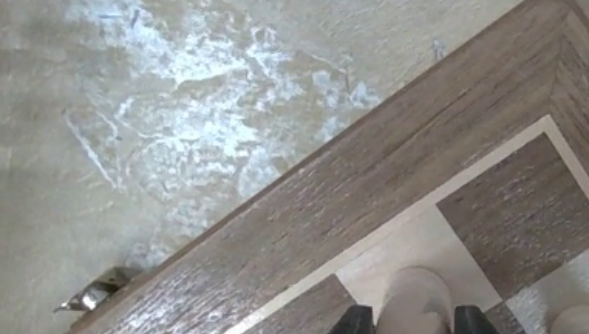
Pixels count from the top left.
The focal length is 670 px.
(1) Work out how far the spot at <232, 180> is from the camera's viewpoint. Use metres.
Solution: The depth is 0.194 m.
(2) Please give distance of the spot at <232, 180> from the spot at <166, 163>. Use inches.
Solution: That's roughly 0.7 in.
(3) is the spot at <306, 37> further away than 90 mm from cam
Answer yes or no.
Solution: Yes.
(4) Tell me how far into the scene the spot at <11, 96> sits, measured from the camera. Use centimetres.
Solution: That's 20.3 cm.
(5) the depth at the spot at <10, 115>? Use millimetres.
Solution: About 204 mm.
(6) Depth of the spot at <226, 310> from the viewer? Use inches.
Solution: 6.9 in or so.
